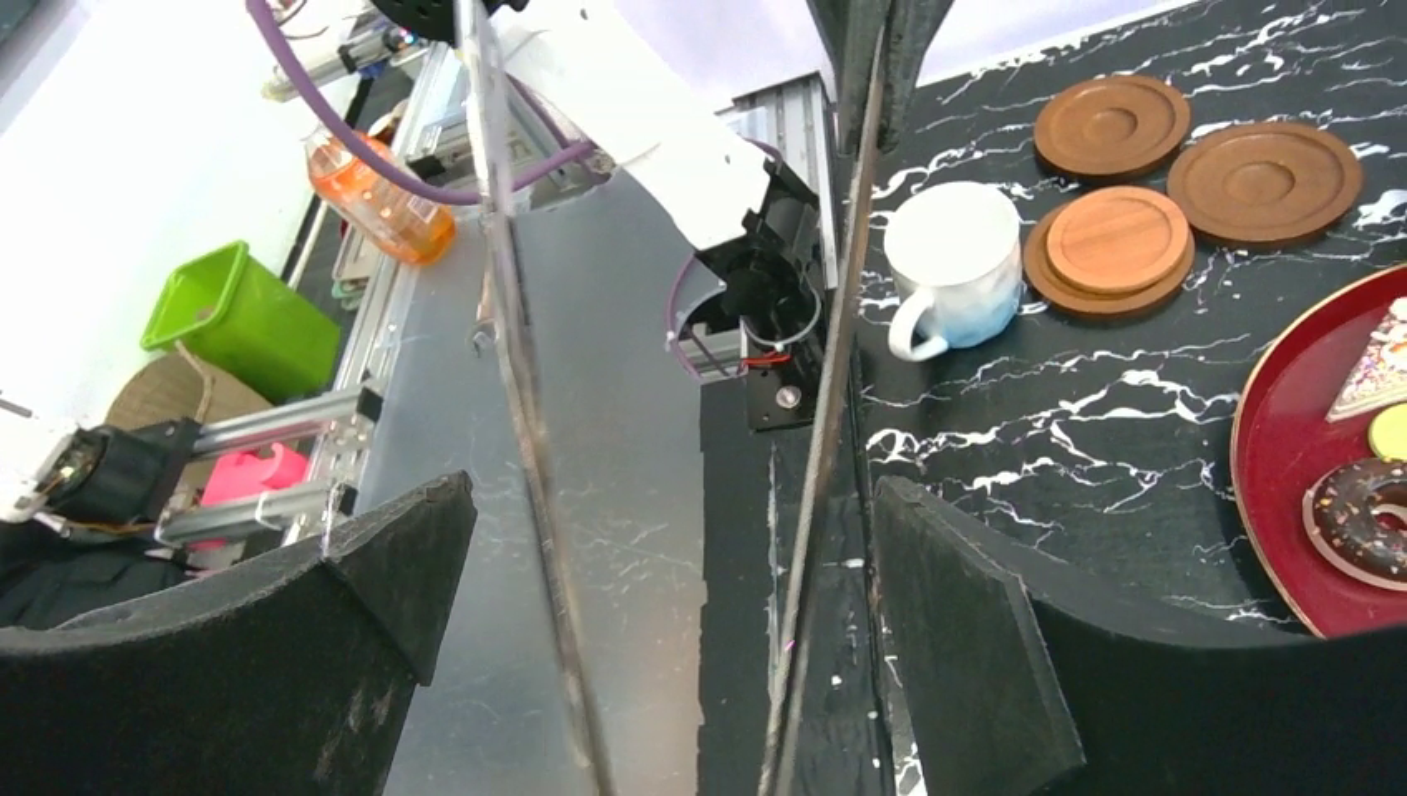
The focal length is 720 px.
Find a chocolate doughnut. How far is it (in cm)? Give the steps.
Location: (1361, 493)
Edge pixels: (1354, 463), (1354, 577)
Size in the image = 577 - 463 = 114 px
Physical size: about 5.9 cm
Distance = focal length * physical size / size in the image = 720 * 5.9 / 114 = 37.3 cm
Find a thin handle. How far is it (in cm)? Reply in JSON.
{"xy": [916, 305], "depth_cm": 47.5}
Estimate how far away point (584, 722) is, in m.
0.509
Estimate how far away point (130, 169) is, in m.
1.996
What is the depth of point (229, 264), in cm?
200.5
